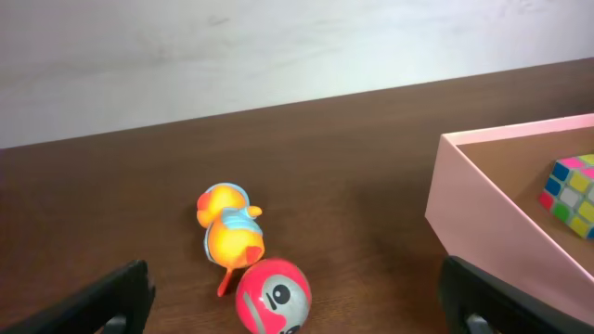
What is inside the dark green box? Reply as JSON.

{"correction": "the box is pale pink, not dark green", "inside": "a multicoloured puzzle cube"}

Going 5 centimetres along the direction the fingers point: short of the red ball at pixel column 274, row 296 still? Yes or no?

yes

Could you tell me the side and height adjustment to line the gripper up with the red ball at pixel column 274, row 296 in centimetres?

1.7 left and 10.4 down

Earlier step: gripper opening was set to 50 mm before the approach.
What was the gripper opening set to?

The gripper opening was set to 50 mm.

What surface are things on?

They are on a dark brown surface with a pale area behind it.

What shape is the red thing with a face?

Round, like a ball

